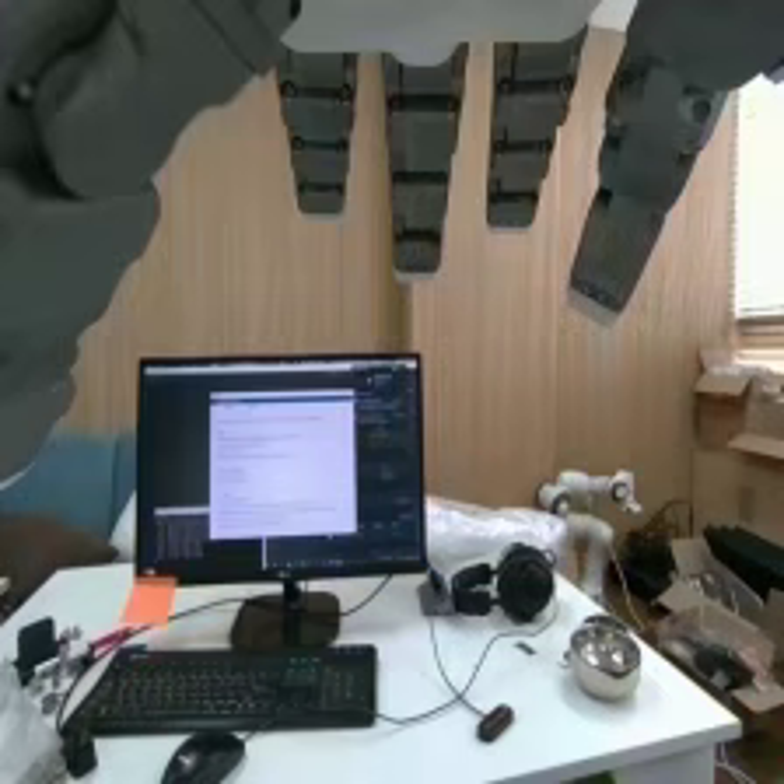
Q1. camera to the dark monitor at pixel column 288, row 470 distance pls
Give it in cm.
A1. 92.6 cm

Q2. How much does the dark monitor at pixel column 288, row 470 measure along its longest side in cm?
A2. 53.6 cm

